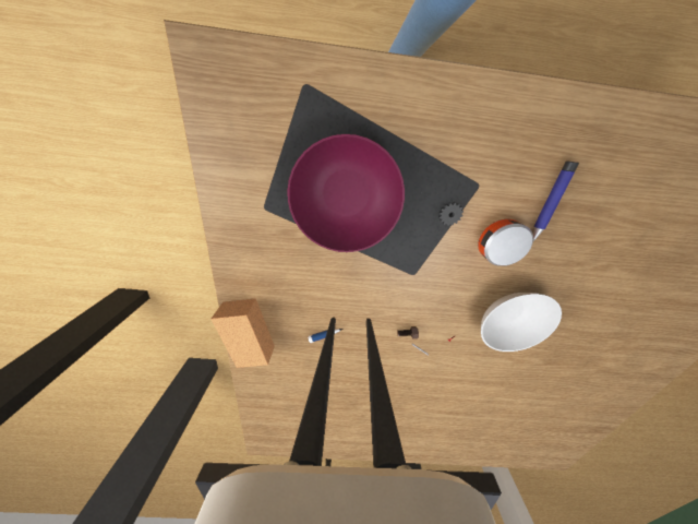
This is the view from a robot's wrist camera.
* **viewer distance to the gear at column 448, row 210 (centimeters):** 43.0
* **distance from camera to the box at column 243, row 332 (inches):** 19.9
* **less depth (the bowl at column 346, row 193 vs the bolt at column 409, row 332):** bowl
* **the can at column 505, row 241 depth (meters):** 0.431
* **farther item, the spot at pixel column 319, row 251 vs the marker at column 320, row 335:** marker at column 320, row 335
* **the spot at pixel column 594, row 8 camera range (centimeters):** 81.7
